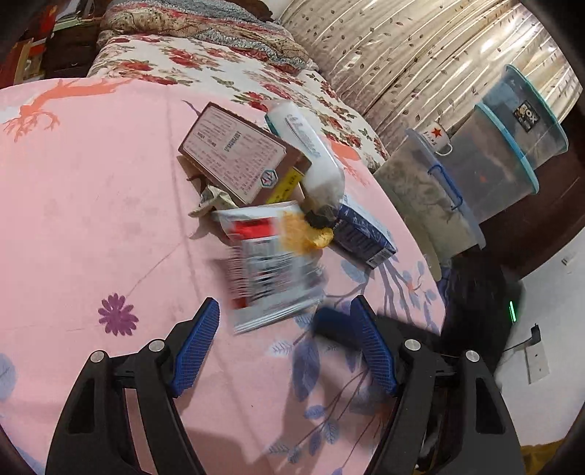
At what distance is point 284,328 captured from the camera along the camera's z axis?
0.551 ft

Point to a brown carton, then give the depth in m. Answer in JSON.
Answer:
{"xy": [234, 158], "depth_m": 0.156}

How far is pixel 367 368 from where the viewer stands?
0.195 meters

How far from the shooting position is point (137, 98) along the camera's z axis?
20.6 cm

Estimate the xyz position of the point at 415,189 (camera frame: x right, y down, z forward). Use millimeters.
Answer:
(423, -184, 633)

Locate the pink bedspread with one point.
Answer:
[91,204]

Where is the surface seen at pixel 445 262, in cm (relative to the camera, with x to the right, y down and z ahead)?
(70.5, 7.2, 80.8)

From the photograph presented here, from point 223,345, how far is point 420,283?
1.303 feet

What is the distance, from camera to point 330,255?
9.92 inches

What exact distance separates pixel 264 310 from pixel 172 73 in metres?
0.660

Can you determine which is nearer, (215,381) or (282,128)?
(215,381)

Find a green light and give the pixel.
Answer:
[512, 311]

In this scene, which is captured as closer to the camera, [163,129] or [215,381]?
[215,381]

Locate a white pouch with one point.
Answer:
(311,154)

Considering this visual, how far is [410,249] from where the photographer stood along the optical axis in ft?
1.426

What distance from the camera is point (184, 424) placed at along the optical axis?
0.089m

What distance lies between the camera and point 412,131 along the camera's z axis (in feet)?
1.916

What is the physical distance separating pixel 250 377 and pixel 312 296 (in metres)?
0.088

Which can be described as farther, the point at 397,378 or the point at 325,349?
the point at 325,349

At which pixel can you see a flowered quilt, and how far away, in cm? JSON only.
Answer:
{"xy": [205, 69], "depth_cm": 54.3}

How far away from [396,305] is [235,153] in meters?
0.282

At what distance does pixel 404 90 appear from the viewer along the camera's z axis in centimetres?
100.1

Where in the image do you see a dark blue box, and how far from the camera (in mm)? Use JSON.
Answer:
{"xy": [361, 234], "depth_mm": 241}
